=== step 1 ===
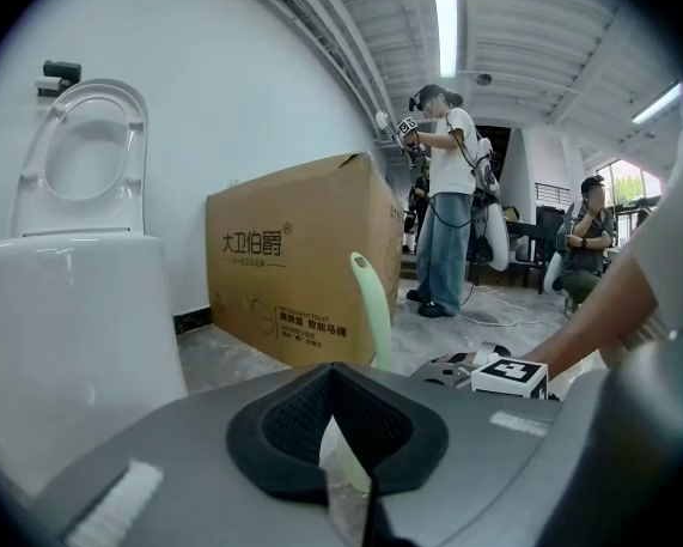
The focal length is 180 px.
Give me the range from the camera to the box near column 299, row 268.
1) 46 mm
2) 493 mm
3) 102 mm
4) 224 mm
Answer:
2) 493 mm
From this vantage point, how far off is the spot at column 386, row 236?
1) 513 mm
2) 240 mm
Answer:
1) 513 mm
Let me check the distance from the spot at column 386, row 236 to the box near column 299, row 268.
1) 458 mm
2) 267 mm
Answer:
2) 267 mm
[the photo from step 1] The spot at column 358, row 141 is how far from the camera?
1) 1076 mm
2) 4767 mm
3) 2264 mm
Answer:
3) 2264 mm
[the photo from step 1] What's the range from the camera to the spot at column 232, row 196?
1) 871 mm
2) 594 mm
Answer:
2) 594 mm
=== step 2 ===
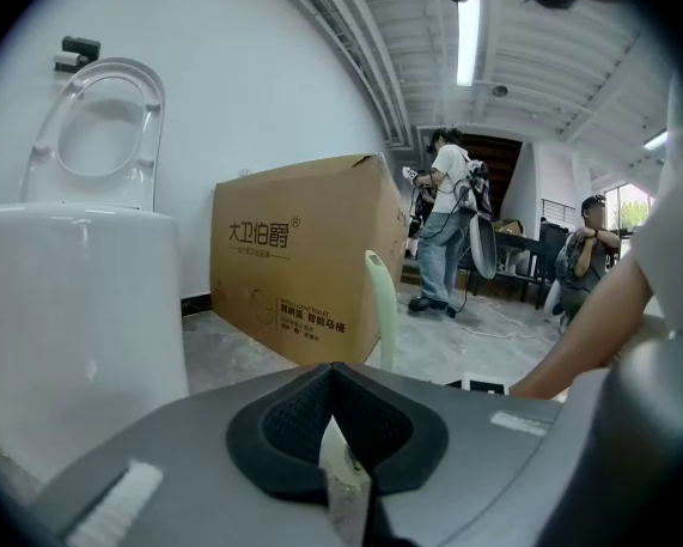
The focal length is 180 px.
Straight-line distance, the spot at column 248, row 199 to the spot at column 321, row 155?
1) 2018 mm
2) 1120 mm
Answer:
2) 1120 mm
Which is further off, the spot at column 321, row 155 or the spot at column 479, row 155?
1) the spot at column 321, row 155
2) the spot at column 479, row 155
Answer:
2) the spot at column 479, row 155
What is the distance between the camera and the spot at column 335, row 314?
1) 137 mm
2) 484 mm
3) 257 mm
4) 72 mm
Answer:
2) 484 mm
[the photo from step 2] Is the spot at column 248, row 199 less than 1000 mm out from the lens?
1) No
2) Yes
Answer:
2) Yes
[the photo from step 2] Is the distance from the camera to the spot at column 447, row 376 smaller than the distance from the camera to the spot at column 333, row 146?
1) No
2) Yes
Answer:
2) Yes
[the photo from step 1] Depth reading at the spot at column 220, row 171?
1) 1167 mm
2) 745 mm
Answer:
2) 745 mm
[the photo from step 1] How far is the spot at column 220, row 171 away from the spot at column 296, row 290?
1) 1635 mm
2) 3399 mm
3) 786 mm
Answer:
3) 786 mm
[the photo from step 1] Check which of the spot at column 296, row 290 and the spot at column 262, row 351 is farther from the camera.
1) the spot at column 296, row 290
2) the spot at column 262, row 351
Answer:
2) the spot at column 262, row 351
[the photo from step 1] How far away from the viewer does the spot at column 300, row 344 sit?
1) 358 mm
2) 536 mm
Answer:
2) 536 mm
